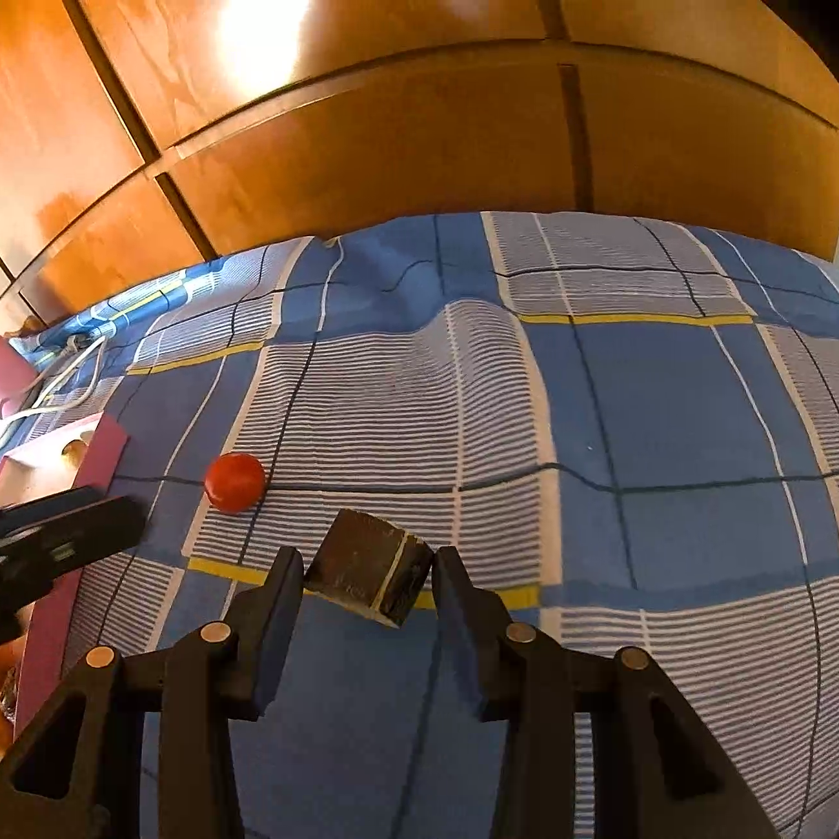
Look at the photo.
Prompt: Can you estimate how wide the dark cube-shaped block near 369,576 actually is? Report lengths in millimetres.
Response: roughly 33 millimetres

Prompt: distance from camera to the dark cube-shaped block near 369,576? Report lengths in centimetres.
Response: roughly 10.6 centimetres

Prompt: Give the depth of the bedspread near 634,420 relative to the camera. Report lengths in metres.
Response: roughly 0.151 metres

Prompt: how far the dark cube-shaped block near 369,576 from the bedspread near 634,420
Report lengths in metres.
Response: roughly 0.138 metres

